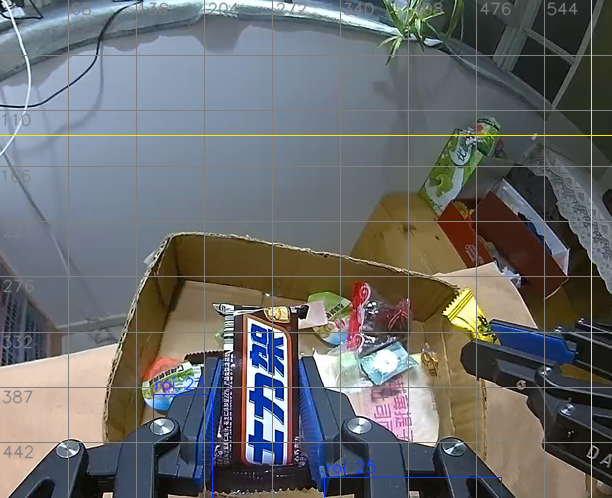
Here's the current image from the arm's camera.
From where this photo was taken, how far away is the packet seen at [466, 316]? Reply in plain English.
From the viewpoint of this photo, the packet seen at [466, 316] is 151 millimeters away.
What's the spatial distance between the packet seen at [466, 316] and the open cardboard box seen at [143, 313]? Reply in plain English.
Going straight from the packet seen at [466, 316] to the open cardboard box seen at [143, 313] covers 200 millimeters.
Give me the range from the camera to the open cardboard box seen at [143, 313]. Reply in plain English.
The image puts the open cardboard box seen at [143, 313] at a depth of 189 millimeters.
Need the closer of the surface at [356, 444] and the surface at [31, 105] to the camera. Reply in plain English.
When the surface at [356, 444] and the surface at [31, 105] are compared by distance to the camera, the closer is the surface at [356, 444].
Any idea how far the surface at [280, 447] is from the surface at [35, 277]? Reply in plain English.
A string stretched from the surface at [280, 447] to the surface at [35, 277] would measure 806 millimeters.
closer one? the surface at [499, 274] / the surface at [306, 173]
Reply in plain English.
When the surface at [499, 274] and the surface at [306, 173] are compared by distance to the camera, the closer is the surface at [499, 274].
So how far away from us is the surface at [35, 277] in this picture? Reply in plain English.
The camera sees the surface at [35, 277] at a depth of 560 millimeters.
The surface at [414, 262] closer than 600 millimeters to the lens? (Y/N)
N.
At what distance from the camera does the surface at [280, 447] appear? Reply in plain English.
By my estimate, the surface at [280, 447] is 83 millimeters from the camera.
